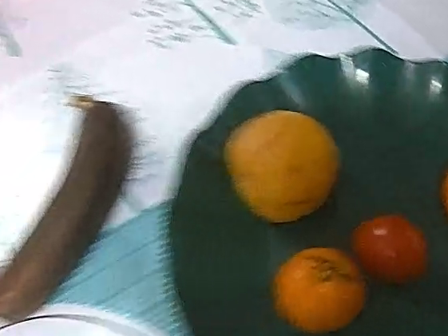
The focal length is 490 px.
The small orange fruit near [318, 290] is fixed in place; which horizontal direction should the red cherry tomato near [389, 246] be shifted to reach it?
=> left
I need to know whether the red cherry tomato near [389, 246] is too wide for fingers that open to 20 mm. Is it? True or false?
=> true
Does the small orange fruit near [318, 290] exceed the width that fits between gripper fingers opened to 29 mm? True or false?
=> true
